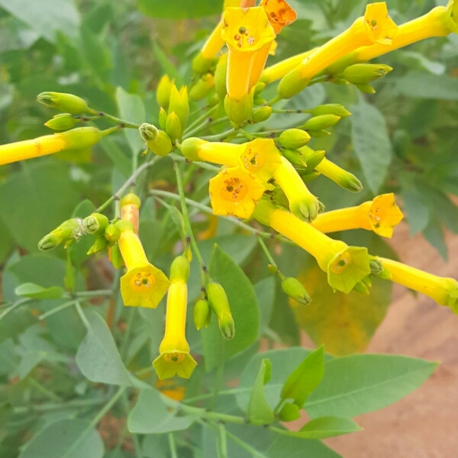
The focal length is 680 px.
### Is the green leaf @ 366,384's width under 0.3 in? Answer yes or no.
no

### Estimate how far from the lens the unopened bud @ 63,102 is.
roughly 7 in

